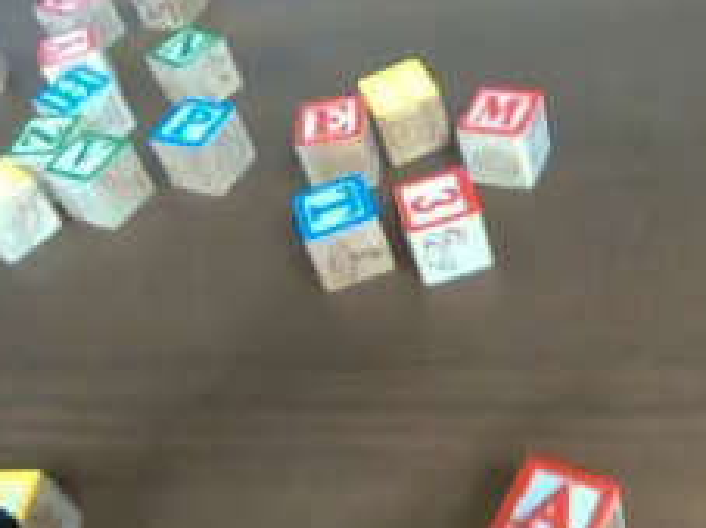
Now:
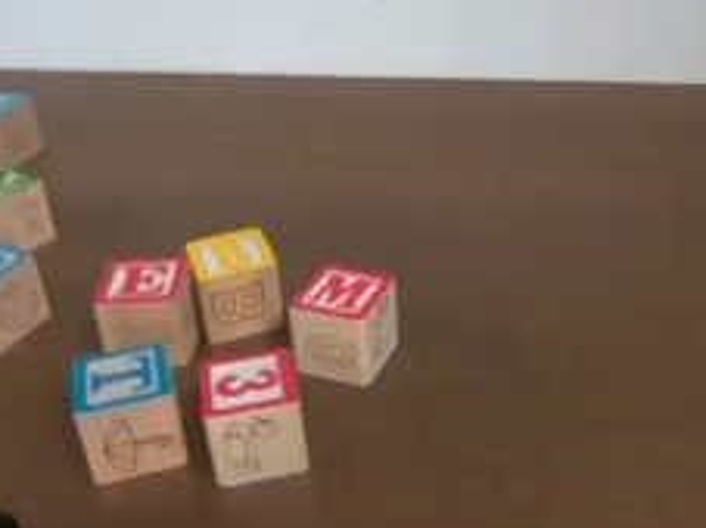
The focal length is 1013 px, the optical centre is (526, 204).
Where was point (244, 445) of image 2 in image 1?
[440, 251]
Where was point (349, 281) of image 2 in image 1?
[503, 100]
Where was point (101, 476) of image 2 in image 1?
[330, 285]
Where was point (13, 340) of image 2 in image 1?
[232, 180]
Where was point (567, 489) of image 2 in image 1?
out of view
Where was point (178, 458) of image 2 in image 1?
[387, 264]
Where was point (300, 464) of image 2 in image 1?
[486, 261]
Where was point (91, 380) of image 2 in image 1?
[310, 212]
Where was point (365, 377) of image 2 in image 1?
[527, 180]
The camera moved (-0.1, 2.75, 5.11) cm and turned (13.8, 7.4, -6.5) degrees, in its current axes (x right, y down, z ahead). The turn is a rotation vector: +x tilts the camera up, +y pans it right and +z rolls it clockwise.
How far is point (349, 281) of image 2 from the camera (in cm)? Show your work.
Match in image 1: (503, 100)
Lens distortion: small
Corrected for the turn = (503, 100) rotated by (-13.8, -7.4, 6.5) degrees = (368, 336)
Shift in y = 336 - 281 = 55 px
Pixels from centre = 336 - 204 = 132 px
Depth = (focal length · move down - pixels from centre · move ahead) / shift = (1013 · 2.75 - 132 · 5.11) / 55 = (2785.75 - 674.52) / 55 = 2111.23 / 55 = 38.4 cm
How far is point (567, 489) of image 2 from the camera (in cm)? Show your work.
Match in image 1: out of view, so can't triangulate
Depth ≈ 33.4 cm
